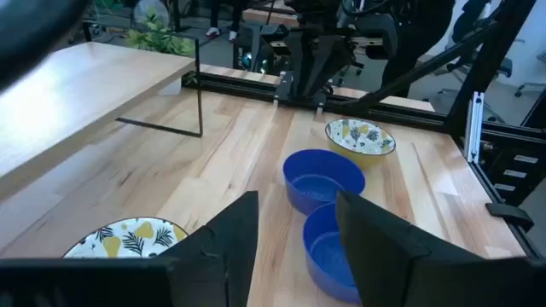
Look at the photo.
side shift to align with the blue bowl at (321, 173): Right: 65 mm
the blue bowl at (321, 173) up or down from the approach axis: Down
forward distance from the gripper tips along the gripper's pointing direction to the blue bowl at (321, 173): 325 mm
